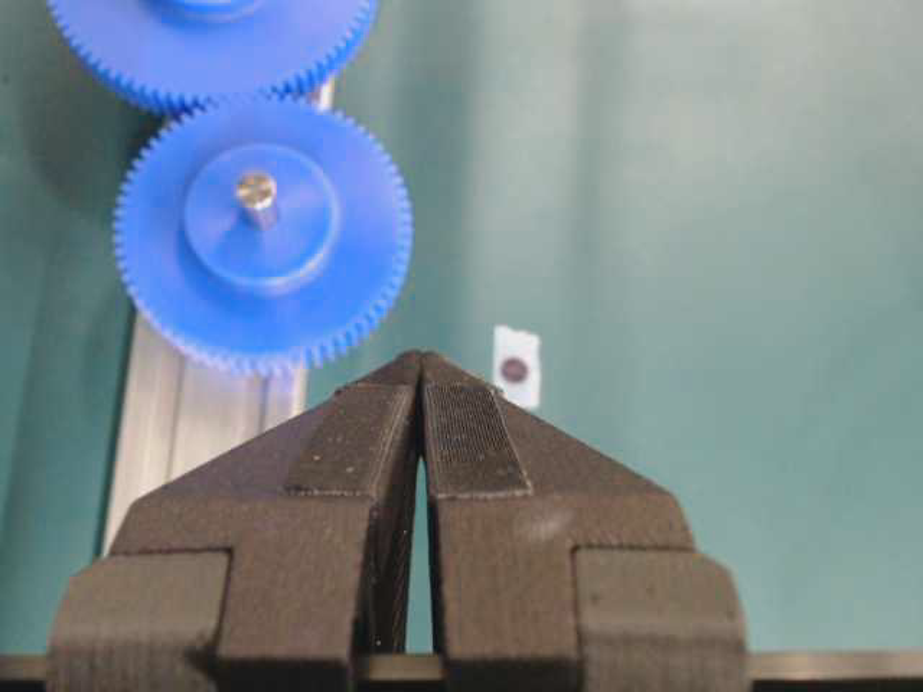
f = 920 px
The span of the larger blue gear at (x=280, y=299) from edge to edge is 3.7 inches.
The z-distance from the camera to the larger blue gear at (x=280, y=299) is 11.3 inches.
